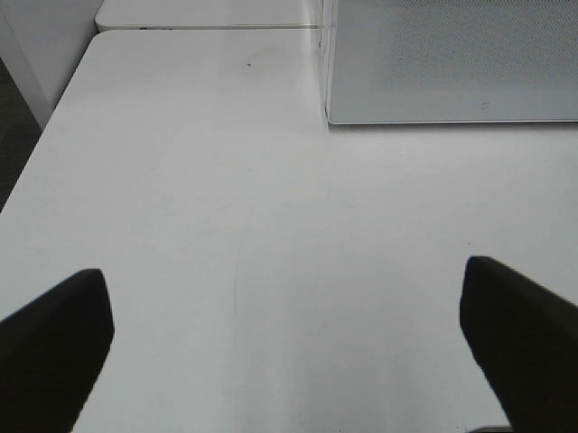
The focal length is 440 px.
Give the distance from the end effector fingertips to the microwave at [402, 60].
Around 40.3 cm.
